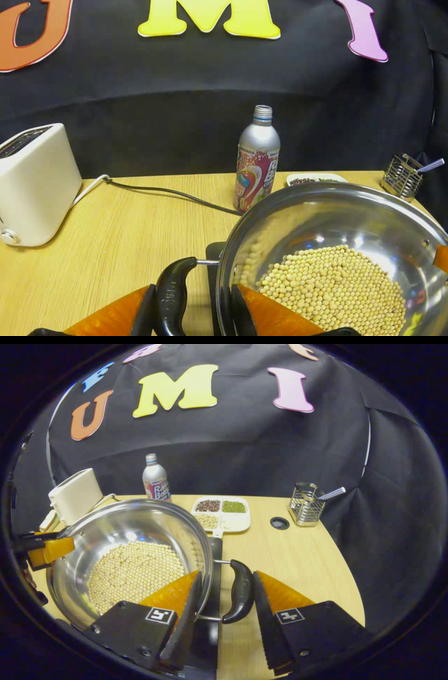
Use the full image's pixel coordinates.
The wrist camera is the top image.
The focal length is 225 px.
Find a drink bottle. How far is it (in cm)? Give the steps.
Pixel: (258, 159)
Endpoints: (237, 157), (278, 160)
Size in the image = sqrt((278 - 237)^2 + (160 - 157)^2) = 41 px
Real size: about 5.8 cm
Depth = focal length * real size / size in the image = 225 * 5.8 / 41 = 31.8 cm
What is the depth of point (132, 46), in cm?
38.7
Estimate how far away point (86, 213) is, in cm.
35.6
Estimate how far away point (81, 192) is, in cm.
41.7
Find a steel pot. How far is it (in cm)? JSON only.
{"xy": [351, 220], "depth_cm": 22.6}
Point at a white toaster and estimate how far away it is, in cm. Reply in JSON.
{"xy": [25, 183], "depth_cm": 24.3}
